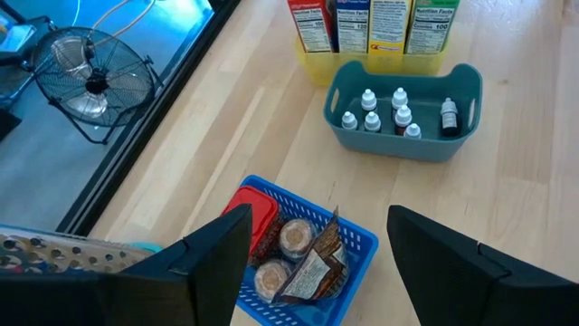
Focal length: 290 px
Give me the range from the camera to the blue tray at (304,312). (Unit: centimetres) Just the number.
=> 29.0
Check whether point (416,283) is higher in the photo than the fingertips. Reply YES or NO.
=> NO
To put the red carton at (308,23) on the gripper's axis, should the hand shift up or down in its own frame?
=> up
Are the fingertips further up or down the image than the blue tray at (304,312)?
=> up
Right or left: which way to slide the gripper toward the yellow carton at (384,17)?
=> right
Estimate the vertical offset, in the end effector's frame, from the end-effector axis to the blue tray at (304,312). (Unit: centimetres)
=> 18.1 down
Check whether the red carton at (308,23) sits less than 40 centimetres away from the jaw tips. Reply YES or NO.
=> YES
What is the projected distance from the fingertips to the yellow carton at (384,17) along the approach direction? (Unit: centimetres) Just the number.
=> 25.3
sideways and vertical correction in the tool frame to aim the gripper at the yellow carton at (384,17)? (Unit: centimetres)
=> 8.9 to the right, 9.8 up
